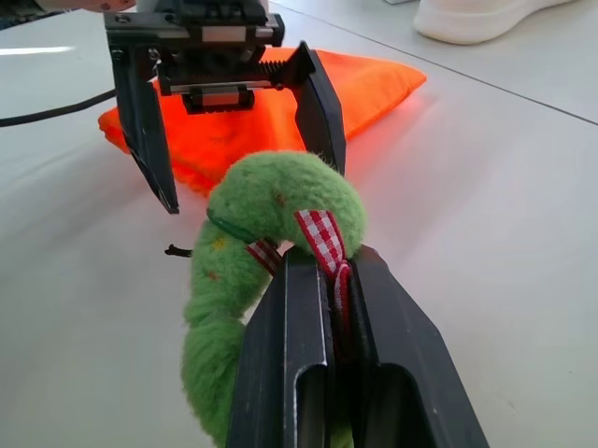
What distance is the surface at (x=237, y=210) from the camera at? about 0.091 meters
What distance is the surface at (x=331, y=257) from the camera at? about 0.080 meters
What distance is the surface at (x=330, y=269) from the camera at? about 0.080 meters
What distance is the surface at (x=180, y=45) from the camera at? about 0.153 meters
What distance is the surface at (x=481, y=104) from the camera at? about 0.278 meters
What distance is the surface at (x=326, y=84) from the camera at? about 0.168 meters
